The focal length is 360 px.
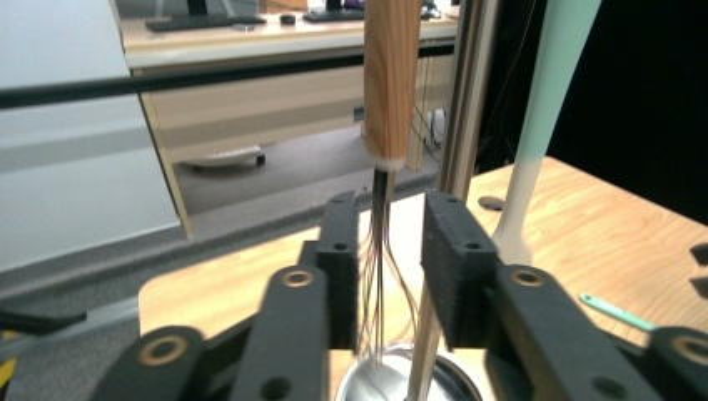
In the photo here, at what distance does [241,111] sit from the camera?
1.360m

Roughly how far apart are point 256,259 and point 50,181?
1050 mm

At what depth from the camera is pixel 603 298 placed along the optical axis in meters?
0.449

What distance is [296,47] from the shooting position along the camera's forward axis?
51.62 inches

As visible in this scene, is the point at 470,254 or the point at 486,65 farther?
the point at 486,65

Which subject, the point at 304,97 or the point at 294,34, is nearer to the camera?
the point at 294,34

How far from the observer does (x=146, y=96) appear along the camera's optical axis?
3.845ft

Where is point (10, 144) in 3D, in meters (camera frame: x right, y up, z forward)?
(-1.000, 0.163, 1.047)

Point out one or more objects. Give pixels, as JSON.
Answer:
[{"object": "whisk", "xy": [391, 84]}]

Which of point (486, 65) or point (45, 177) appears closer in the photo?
point (486, 65)

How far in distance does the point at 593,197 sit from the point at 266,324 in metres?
0.735

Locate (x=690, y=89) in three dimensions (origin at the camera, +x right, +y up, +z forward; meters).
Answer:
(1.047, 0.347, 1.124)

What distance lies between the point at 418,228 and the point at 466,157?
1.274 feet

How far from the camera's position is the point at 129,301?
1.170 meters

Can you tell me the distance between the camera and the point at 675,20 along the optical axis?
1.118 metres

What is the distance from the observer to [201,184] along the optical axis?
1.794 metres

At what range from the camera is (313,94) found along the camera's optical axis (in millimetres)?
1468

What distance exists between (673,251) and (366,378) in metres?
0.493
